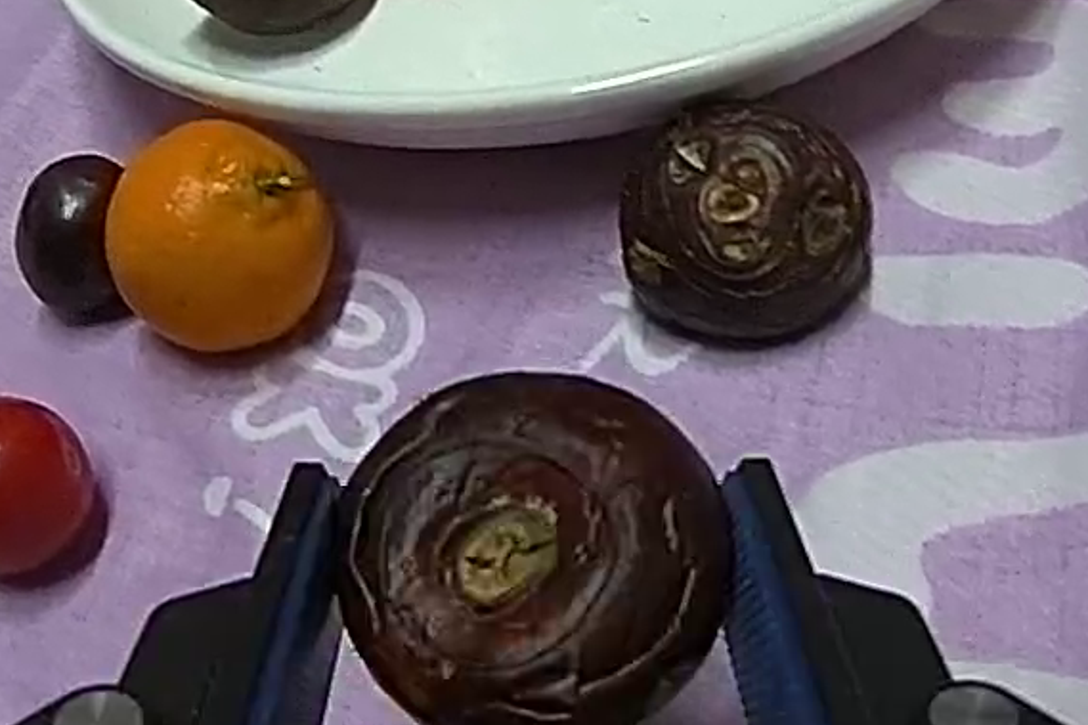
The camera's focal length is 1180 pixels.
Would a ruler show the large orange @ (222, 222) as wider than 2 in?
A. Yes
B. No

B

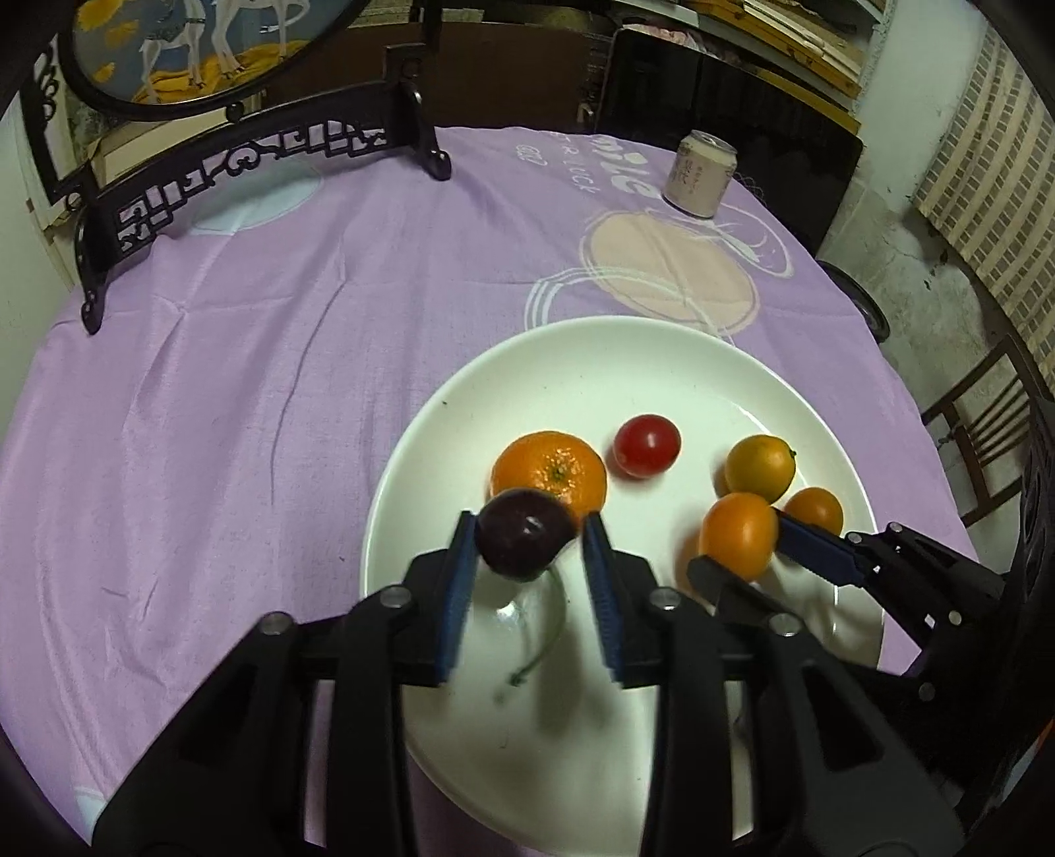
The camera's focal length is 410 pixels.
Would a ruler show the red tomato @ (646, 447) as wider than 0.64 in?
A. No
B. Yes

B

